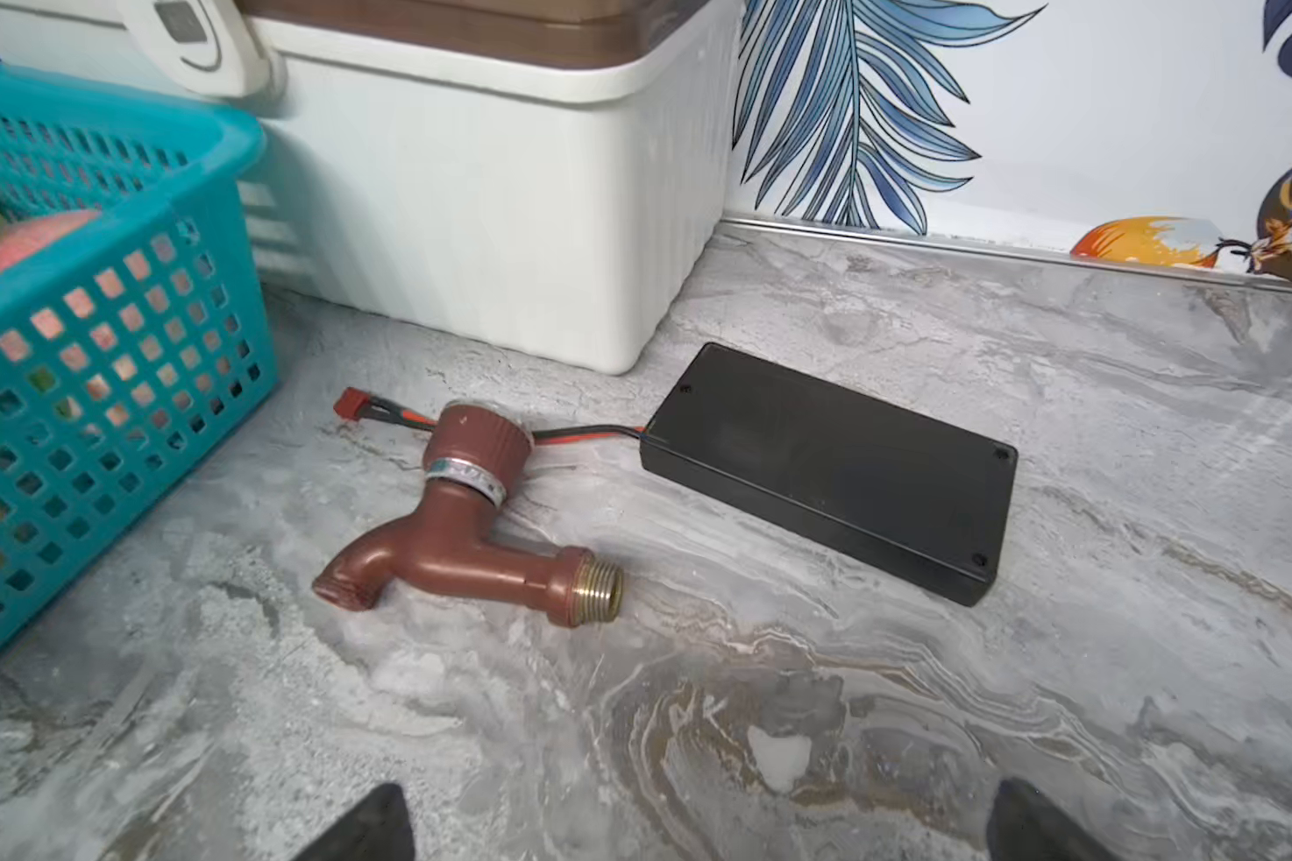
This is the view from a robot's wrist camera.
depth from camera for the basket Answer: 0.192 meters
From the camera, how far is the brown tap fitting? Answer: 0.212 meters
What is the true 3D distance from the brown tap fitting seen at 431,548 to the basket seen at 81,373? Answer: 0.121 meters
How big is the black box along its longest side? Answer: 0.143 meters
